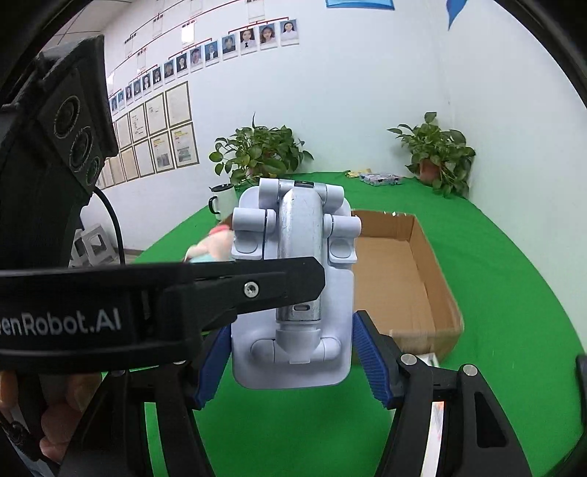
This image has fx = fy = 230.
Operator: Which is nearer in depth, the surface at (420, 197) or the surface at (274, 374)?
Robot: the surface at (274, 374)
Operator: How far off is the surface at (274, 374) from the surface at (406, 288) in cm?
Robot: 34.6 cm
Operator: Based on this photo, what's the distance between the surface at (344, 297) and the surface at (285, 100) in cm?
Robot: 133.6 cm
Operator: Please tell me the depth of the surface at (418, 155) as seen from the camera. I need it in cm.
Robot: 88.5 cm
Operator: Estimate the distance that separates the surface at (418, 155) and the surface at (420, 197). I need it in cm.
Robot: 25.8 cm
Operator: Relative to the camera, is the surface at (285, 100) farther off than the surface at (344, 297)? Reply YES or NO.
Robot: YES
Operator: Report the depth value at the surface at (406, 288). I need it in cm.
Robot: 37.2 cm
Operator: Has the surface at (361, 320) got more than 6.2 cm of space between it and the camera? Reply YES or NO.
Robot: YES
